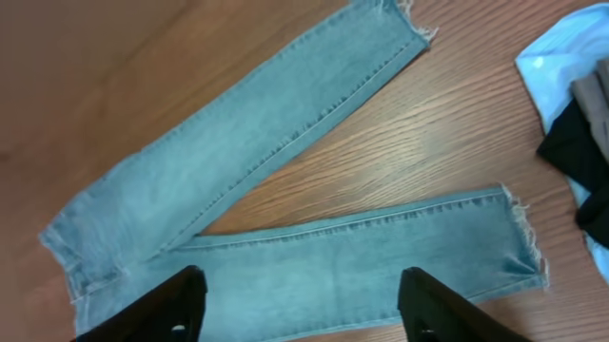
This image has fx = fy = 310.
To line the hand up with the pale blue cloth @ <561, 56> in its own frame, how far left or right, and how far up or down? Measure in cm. Go 29 centimetres right and 4 centimetres up.
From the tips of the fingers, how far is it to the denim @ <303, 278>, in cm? Approximately 42 centimetres.
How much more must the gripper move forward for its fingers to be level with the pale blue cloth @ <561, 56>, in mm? Still 300 millimetres.
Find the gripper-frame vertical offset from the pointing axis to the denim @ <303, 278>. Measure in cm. The gripper should go 29 centimetres down.
